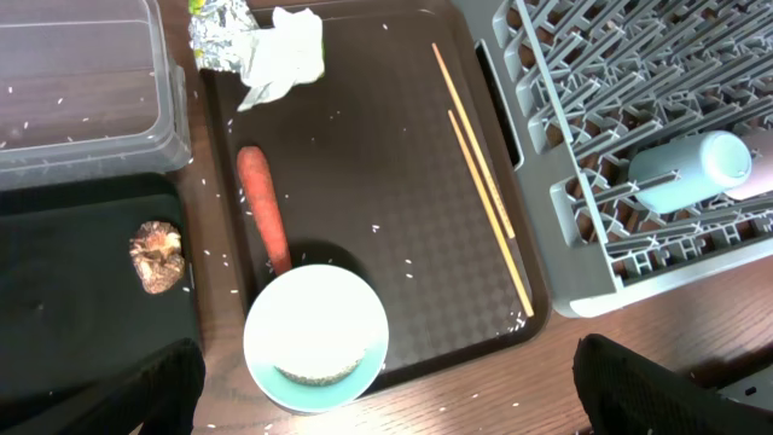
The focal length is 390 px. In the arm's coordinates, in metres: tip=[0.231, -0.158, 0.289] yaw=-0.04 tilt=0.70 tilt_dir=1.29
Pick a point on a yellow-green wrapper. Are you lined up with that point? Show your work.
Yellow-green wrapper: at (220, 25)
Going straight down, the gripper lands at: (326, 317)
Error right in the image ≈ -0.114 m
Error up in the image ≈ 0.264 m
Image right, in the arm's axes = (cos(yaw), sin(yaw)) = (cos(-0.04), sin(-0.04)) = (0.999, -0.040)
Image up, in the arm's axes = (-sin(yaw), cos(yaw)) = (0.040, 0.999)
Move = error right × image right + error up × image up = -0.114 × (0.999, -0.040) + 0.264 × (0.040, 0.999) = (-0.103, 0.268) m
New position = tip + move = (0.231, -0.158) + (-0.103, 0.268) = (0.128, 0.110) m
Distance to move = √((-0.103)² + 0.268²) = 0.287 m
Lined up (within 0.02 m)? 0.287 ≥ 0.02, so no
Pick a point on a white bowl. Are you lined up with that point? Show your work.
White bowl: at (317, 338)
Going straight down, the gripper lands at: (326, 317)
Error right in the image ≈ -0.007 m
Error up in the image ≈ -0.019 m
Image right, in the arm's axes = (cos(yaw), sin(yaw)) = (cos(-0.04), sin(-0.04)) = (0.999, -0.040)
Image up, in the arm's axes = (-sin(yaw), cos(yaw)) = (0.040, 0.999)
Move = error right × image right + error up × image up = -0.007 × (0.999, -0.040) + (-0.019) × (0.040, 0.999) = (-0.008, -0.019) m
New position = tip + move = (0.231, -0.158) + (-0.008, -0.019) = (0.223, -0.177) m
Distance to move = √((-0.008)² + (-0.019)²) = 0.021 m
Lined up (within 0.02 m)? 0.021 ≥ 0.02, so no
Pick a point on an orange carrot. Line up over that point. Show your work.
Orange carrot: at (262, 209)
Going straight down, the gripper lands at: (326, 317)
Error right in the image ≈ -0.064 m
Error up in the image ≈ 0.097 m
Image right, in the arm's axes = (cos(yaw), sin(yaw)) = (cos(-0.04), sin(-0.04)) = (0.999, -0.040)
Image up, in the arm's axes = (-sin(yaw), cos(yaw)) = (0.040, 0.999)
Move = error right × image right + error up × image up = -0.064 × (0.999, -0.040) + 0.097 × (0.040, 0.999) = (-0.060, 0.099) m
New position = tip + move = (0.231, -0.158) + (-0.060, 0.099) = (0.171, -0.059) m
Distance to move = √((-0.060)² + 0.099²) = 0.116 m
Already lined up (within 0.02 m)? 0.116 ≥ 0.02, so no
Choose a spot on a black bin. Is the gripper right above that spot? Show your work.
Black bin: at (73, 315)
Going straight down, the gripper lands at: (326, 317)
Error right in the image ≈ -0.218 m
Error up in the image ≈ -0.002 m
Image right, in the arm's axes = (cos(yaw), sin(yaw)) = (cos(-0.04), sin(-0.04)) = (0.999, -0.040)
Image up, in the arm's axes = (-sin(yaw), cos(yaw)) = (0.040, 0.999)
Move = error right × image right + error up × image up = -0.218 × (0.999, -0.040) + (-0.002) × (0.040, 0.999) = (-0.218, 0.007) m
New position = tip + move = (0.231, -0.158) + (-0.218, 0.007) = (0.013, -0.151) m
Distance to move = √((-0.218)² + 0.007²) = 0.218 m
Lined up (within 0.02 m)? 0.218 ≥ 0.02, so no
